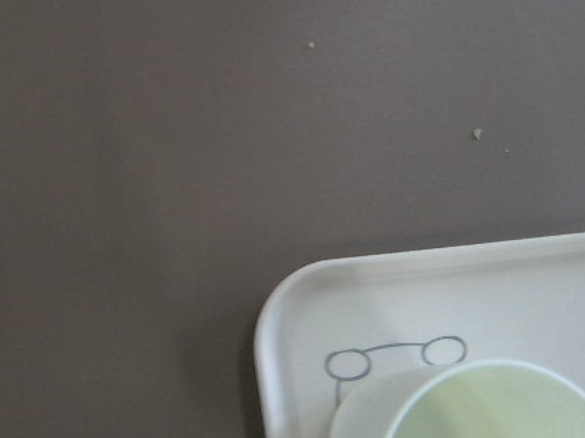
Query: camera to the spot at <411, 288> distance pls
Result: I'd estimate 269 mm.
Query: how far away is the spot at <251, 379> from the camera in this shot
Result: Looks like 251 mm.
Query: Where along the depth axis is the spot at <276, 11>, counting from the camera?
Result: Close to 277 mm.
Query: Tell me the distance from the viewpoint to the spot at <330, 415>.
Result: I'd estimate 255 mm.
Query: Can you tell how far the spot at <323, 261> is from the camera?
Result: Approximately 264 mm.
